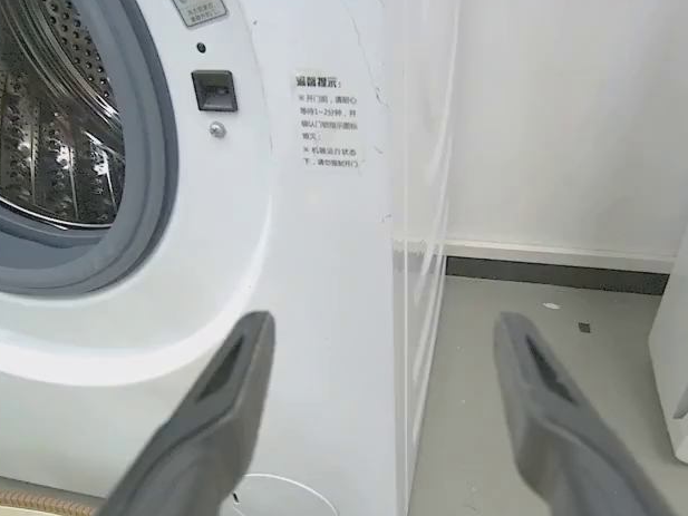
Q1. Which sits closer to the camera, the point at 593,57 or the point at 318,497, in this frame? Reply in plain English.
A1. The point at 318,497 sits closer.

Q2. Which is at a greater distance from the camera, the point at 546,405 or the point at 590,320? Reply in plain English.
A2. I think the point at 590,320.

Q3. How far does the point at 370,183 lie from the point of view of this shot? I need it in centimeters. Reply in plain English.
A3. It's roughly 29.4 cm from the lens.

